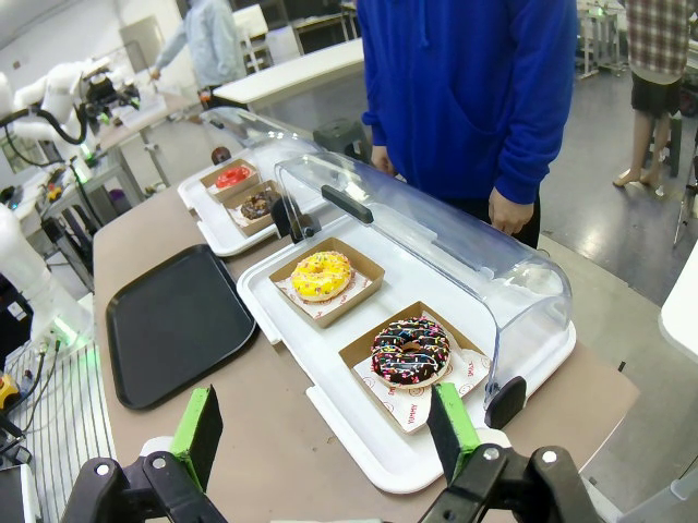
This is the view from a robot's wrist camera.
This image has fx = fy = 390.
Q1. The yellow donut at <321, 277>: how wide (inches)?
A1. ~3.6in

Q2. Can the hand, opened 2in, get around the dark sprinkled donut at <410, 351>?
A2. no

Q3. I'd like to know the distance between the yellow donut at <321, 277> and the dark sprinkled donut at <410, 351>. Answer in inches.
A3. ~7.7in

Q4. what is distance of the white tray at <400, 463> to the camera
Answer in inches.
A4. ~15.0in

